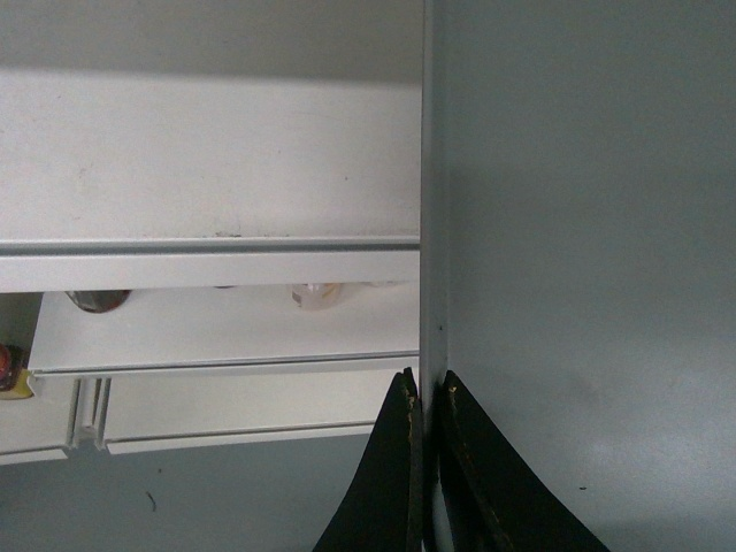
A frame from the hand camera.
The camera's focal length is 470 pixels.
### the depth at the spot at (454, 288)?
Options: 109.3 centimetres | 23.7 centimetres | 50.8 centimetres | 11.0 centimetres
11.0 centimetres

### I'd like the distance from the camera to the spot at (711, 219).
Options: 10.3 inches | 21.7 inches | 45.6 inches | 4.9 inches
4.9 inches

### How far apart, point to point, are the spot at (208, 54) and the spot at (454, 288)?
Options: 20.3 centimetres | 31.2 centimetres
31.2 centimetres

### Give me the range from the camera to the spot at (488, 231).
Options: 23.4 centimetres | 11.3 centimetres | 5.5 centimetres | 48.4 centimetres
11.3 centimetres

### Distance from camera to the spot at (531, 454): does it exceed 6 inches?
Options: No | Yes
No

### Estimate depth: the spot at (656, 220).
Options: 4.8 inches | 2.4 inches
4.8 inches

